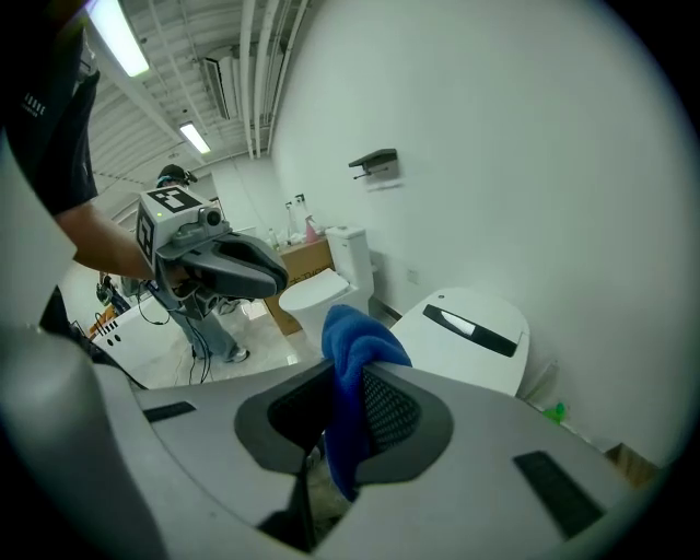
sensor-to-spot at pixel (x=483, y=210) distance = 440 mm
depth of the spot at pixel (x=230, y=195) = 3480 mm
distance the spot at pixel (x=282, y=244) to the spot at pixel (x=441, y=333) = 1357 mm
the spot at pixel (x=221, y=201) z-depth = 3446 mm
